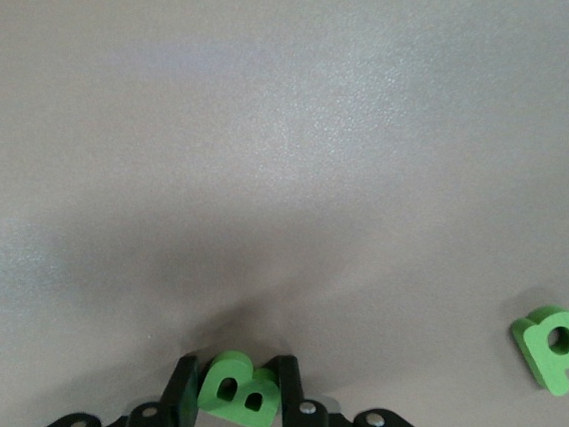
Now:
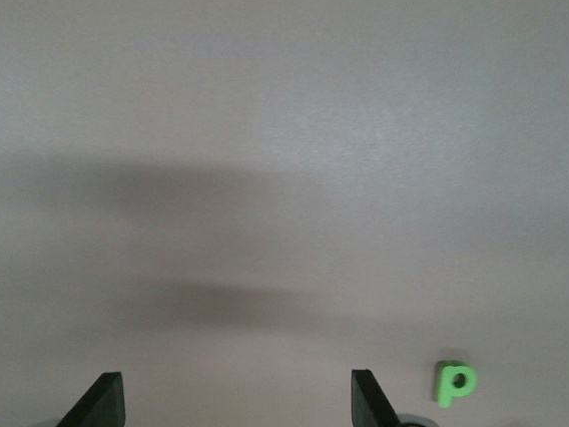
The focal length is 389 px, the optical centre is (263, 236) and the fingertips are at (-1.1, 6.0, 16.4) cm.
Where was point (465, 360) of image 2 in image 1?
[550, 301]
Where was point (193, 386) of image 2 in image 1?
out of view
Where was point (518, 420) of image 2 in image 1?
out of view
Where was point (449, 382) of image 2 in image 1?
[545, 350]
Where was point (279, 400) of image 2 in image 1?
out of view
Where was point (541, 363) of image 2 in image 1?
out of view
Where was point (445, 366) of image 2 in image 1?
[524, 329]
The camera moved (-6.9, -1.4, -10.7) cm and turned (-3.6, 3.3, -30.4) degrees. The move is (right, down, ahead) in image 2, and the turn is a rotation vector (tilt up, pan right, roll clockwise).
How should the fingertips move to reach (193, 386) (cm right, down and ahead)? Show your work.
Match in image 1: out of view, so can't triangulate
Depth: about 27.6 cm
Right of the camera = (x - centre x) * depth / focal length = (193 - 263) * 27.6 / 389 = -5.0 cm
Down from the camera = (y - centre y) * depth / focal length = (386 - 236) * 27.6 / 389 = 10.6 cm
From the fingertips = (right, down, depth) - fingertips = (-5.0, 10.6, 27.6) - (-1.1, 6.0, 16.4) = (-3.9, 4.6, 11.2) cm
Between the fingers? no
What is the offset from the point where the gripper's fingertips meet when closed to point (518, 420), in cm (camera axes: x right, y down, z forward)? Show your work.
Match in image 1: out of view, so can't triangulate
Depth: about 28.1 cm
Right of the camera: about 18.7 cm
Down from the camera: about 13.5 cm
From the fingertips = (right, down, depth) - fingertips = (18.7, 13.5, 28.1) - (-1.1, 6.0, 16.4) = (19.8, 7.5, 11.7) cm
Between the fingers? no
